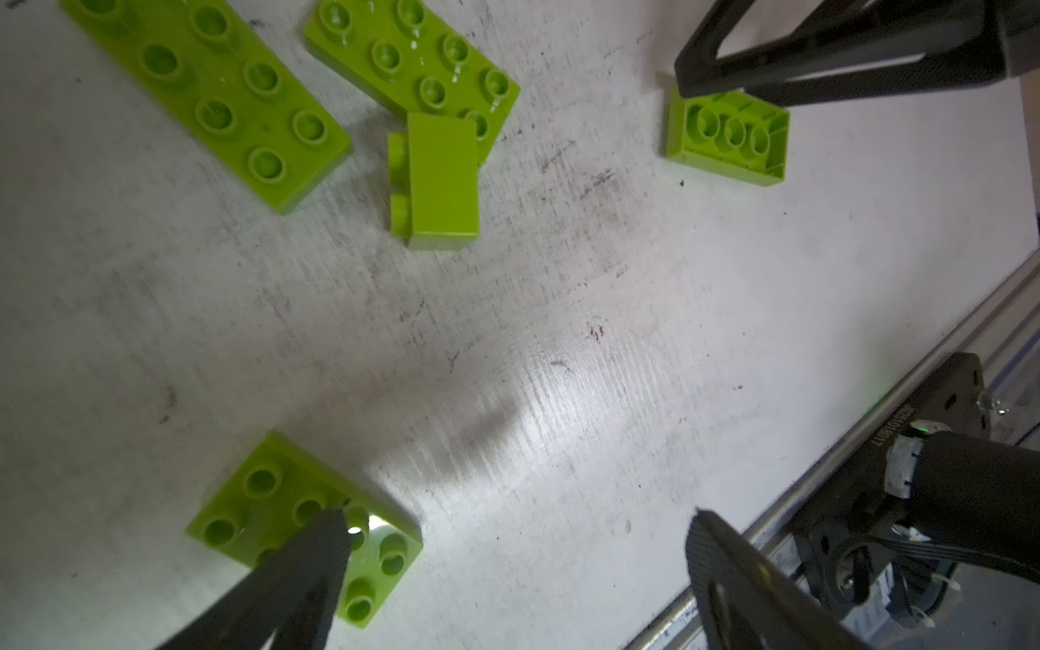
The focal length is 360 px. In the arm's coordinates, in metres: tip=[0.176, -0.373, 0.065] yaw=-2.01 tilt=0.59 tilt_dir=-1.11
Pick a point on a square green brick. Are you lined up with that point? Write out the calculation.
Square green brick: at (727, 129)
Where the gripper would land: (468, 462)
Gap right in the image ~ 0.117 m
Gap up in the image ~ 0.132 m
Image right, in the arm's axes = (cos(yaw), sin(yaw)) = (cos(-2.01), sin(-2.01)) = (-0.425, -0.905)
Image up, in the arm's axes = (-sin(yaw), cos(yaw)) = (0.905, -0.425)
Move = gap right * image right + gap up * image up = 0.117 * (-0.425, -0.905) + 0.132 * (0.905, -0.425) = (0.070, -0.162) m
New position = tip + move = (0.176, -0.373) + (0.070, -0.162) = (0.246, -0.535) m
Distance to move = sqrt(0.070**2 + (-0.162)**2) = 0.176 m
Lined up (within 0.02 m)? 0.176 >= 0.02, so no
